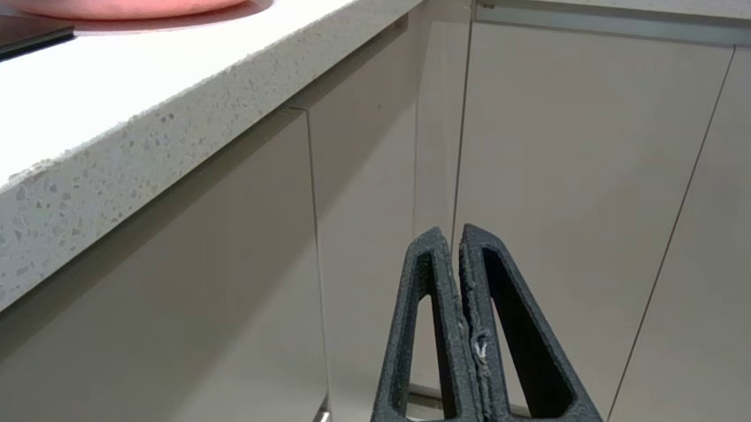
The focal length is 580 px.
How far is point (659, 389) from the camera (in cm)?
98.2
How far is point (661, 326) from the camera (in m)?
0.901
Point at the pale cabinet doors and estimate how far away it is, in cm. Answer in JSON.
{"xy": [578, 213], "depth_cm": 82.5}
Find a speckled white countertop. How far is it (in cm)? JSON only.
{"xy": [20, 171], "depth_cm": 18.2}
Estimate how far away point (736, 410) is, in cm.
96.4
